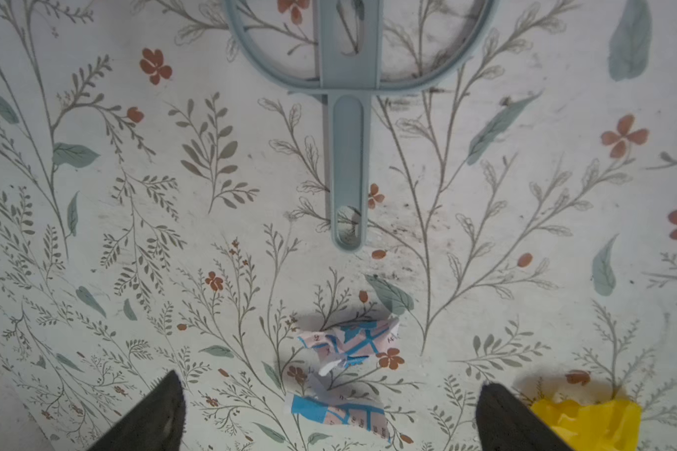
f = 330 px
yellow scrap pixel - (592,431)
